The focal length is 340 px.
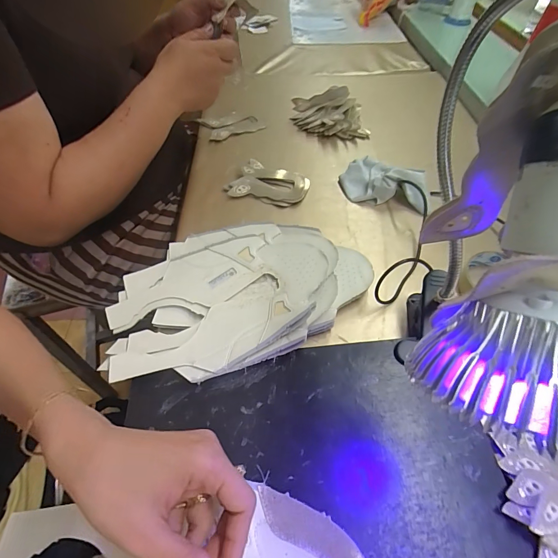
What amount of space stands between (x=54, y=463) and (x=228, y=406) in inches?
5.25

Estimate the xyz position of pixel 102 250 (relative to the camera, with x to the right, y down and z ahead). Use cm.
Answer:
(-26.7, -4.2, 51.0)

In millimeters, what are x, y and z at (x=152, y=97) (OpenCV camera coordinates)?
(-158, -227, 423)

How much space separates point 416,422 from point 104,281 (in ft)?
1.546

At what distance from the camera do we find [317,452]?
27.8 cm

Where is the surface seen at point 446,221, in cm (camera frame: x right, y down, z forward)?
(9.5, -3.3, 19.3)

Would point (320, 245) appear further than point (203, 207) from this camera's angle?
No

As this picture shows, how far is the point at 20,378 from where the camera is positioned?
0.250m

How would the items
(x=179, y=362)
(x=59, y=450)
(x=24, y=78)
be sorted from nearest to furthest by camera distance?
1. (x=59, y=450)
2. (x=179, y=362)
3. (x=24, y=78)

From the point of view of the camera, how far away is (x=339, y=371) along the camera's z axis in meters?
0.319

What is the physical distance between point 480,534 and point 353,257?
271mm

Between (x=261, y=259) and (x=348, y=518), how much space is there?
0.862ft

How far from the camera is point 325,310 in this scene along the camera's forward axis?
358 millimetres

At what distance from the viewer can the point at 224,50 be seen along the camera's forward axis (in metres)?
0.449

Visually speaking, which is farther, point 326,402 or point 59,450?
point 326,402

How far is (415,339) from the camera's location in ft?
1.073

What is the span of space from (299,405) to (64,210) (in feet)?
1.142

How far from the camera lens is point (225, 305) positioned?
1.227 ft

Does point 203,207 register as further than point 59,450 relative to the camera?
Yes

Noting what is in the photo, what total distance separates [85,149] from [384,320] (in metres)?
0.408

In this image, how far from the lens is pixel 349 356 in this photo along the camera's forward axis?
0.328m

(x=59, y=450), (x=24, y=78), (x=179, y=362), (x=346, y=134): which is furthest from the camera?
(x=346, y=134)

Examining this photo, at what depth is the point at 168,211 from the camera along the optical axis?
56.7cm
